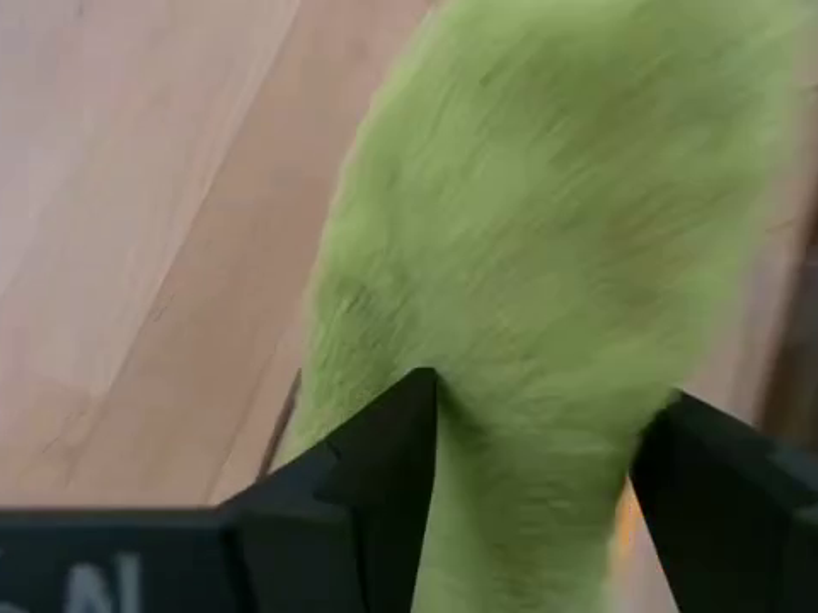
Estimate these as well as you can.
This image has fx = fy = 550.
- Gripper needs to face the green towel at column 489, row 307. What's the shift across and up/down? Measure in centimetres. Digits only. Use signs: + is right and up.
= (-0.6, 2.3)
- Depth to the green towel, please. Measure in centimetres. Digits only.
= 9.4
